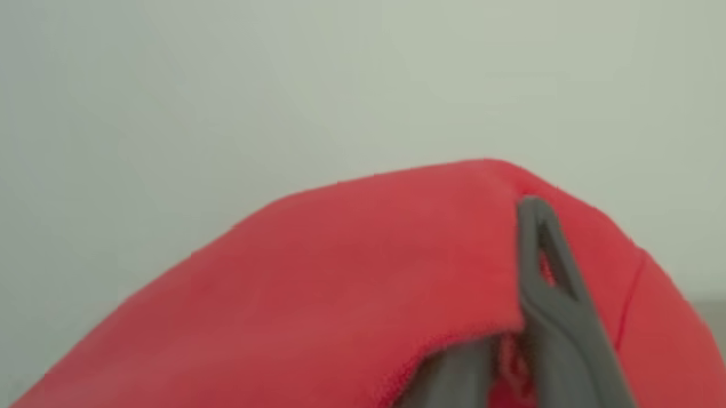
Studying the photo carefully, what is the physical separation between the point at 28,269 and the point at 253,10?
0.363m

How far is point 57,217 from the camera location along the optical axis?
0.628 m

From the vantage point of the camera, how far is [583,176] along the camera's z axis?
59.8 cm

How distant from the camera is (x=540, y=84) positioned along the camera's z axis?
55.4 centimetres

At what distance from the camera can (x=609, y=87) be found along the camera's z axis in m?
0.552

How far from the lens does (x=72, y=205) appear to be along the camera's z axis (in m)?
0.621

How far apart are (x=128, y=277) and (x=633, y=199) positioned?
56.4 cm

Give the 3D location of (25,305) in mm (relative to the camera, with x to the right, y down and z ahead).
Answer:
(-350, 107, 676)

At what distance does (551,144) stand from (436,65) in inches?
6.03

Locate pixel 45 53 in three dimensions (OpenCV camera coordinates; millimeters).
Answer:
(-273, -133, 553)

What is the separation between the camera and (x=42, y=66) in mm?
558

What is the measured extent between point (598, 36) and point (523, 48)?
0.079 m

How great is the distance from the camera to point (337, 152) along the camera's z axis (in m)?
0.591

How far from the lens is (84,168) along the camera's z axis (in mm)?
603

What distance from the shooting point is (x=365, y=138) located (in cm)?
58.5

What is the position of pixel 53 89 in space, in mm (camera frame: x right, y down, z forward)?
(-273, -103, 567)

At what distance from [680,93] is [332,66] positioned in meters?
0.368
